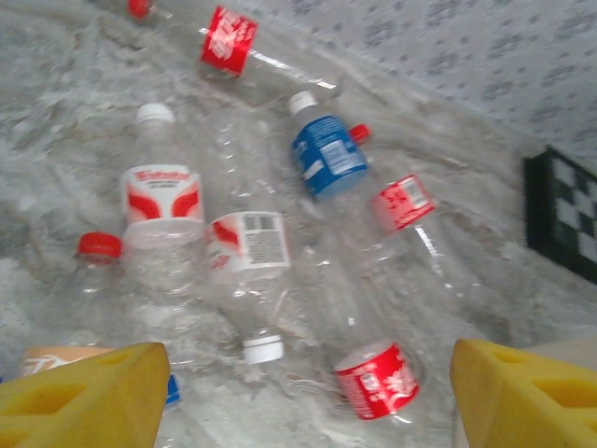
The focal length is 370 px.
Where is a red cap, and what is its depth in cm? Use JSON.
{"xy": [98, 243], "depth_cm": 26.8}
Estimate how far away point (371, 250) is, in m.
0.421
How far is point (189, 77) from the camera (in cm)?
40.7
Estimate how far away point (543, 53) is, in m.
0.537
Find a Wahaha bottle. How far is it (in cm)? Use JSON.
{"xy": [160, 184], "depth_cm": 28.4}
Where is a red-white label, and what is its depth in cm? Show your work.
Location: (230, 35)
Opposite edges: (208, 33), (249, 48)
Size in pixels = √((249 − 208)² + (48 − 33)²) = 44 px
Physical size ≈ 4.3 cm
Depth = focal length × physical size ÷ size in pixels = 370 × 4.3 ÷ 44 = 36.2 cm
